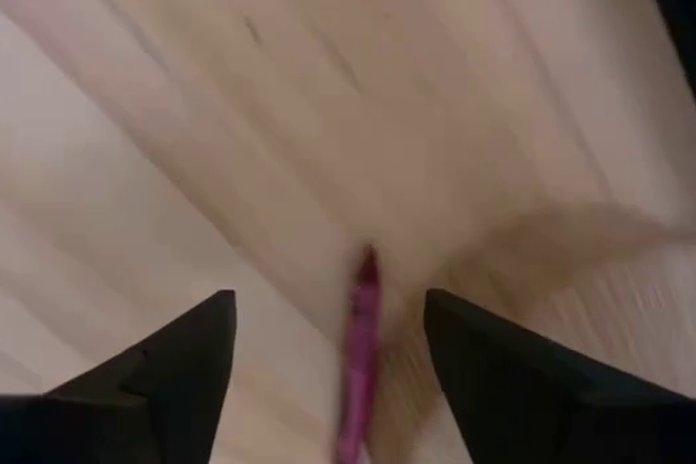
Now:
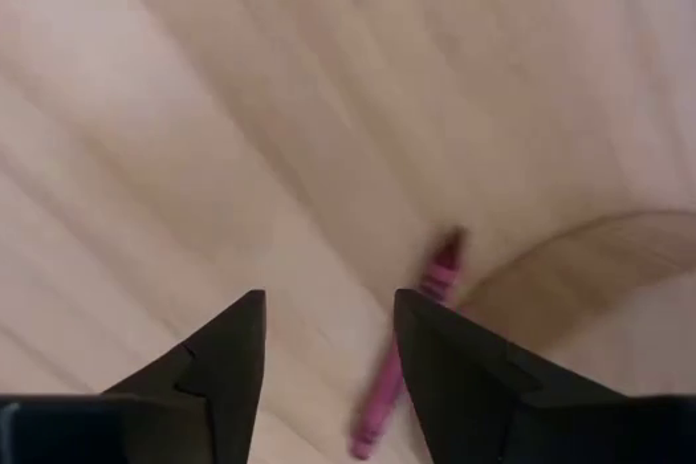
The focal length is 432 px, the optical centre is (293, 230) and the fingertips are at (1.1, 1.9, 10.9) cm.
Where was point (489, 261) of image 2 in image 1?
[415, 275]
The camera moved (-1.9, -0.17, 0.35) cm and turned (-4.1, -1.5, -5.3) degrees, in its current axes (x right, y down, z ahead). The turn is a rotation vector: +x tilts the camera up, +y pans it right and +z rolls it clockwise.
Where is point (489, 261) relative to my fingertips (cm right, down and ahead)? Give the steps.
Match in image 1: (415, 275)
Lens distortion: small
Without the rotation = (415, 275) rotated by (4.1, 1.5, 5.3) degrees = (423, 256)
Disparity in x = 423 − 489 = -66 px
Pixels from centre = 423 − 293 = 130 px
Depth = (focal length × move right − pixels from centre × move ahead) / disparity = (432 × (-1.9) − 130 × 0.35) / (-66) = (-820.8 − 45.5) / (-66) = -866.3 / (-66) = 13.1 cm
Right of the camera = (x − centre x) × depth / focal length = (489 − 293) × 13.1 / 432 = 5.9 cm
Down from the camera = (y − centre y) × depth / focal length = (261 − 230) × 13.1 / 432 = 0.9 cm
From the fingertips = (right, down, depth) − fingertips = (5.9, 0.9, 13.1) − (1.1, 1.9, 10.9) = (4.8, -1.0, 2.2) cm
Is that point where the fingertips would close? no
